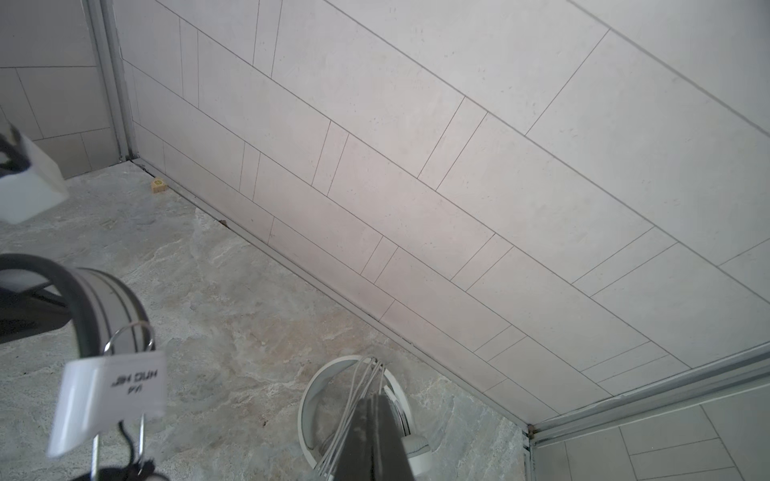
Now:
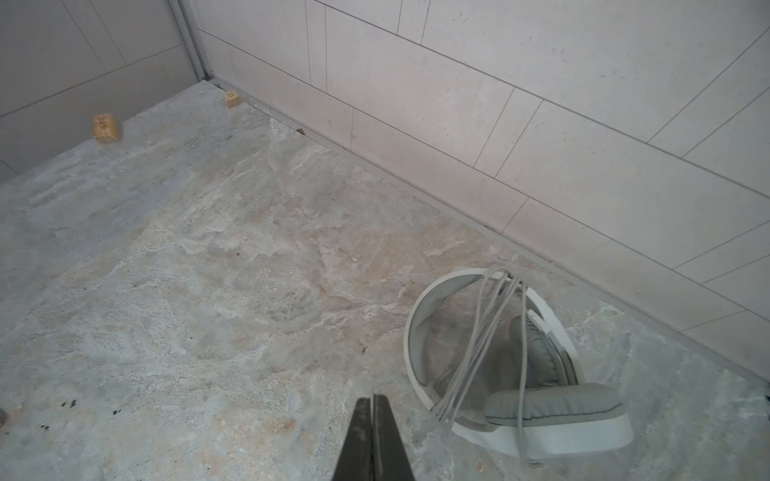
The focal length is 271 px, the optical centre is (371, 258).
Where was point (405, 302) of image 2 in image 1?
[302, 379]
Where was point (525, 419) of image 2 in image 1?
hidden
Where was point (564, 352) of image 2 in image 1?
[403, 414]
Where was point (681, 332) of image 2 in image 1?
[483, 393]
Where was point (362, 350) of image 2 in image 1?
[263, 424]
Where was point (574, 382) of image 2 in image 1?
[408, 434]
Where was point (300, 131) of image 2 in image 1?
[223, 223]
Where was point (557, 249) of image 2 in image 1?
[414, 335]
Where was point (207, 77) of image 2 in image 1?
[131, 156]
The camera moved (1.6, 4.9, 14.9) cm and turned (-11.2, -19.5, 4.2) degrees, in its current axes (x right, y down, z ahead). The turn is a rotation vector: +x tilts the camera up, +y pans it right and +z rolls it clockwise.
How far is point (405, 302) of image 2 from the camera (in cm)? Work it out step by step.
Match in image 1: (302, 379)
Lens distortion: small, but non-square pixels can throw off triangulation
Depth ≈ 39.5 cm
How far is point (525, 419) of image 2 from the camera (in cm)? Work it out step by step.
Match in image 1: hidden, so can't triangulate
Depth ≈ 23.5 cm
